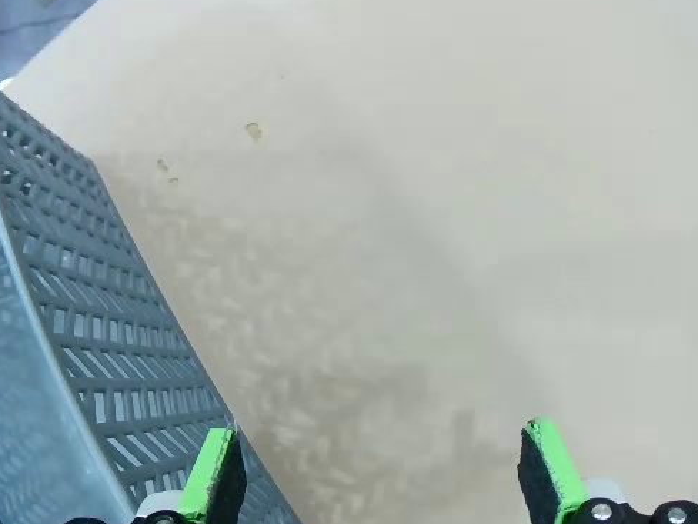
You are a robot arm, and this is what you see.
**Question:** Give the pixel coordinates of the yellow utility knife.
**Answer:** not found

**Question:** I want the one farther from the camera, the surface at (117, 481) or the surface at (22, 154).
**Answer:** surface at (22, 154)

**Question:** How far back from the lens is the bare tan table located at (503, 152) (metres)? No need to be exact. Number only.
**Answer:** 0.26

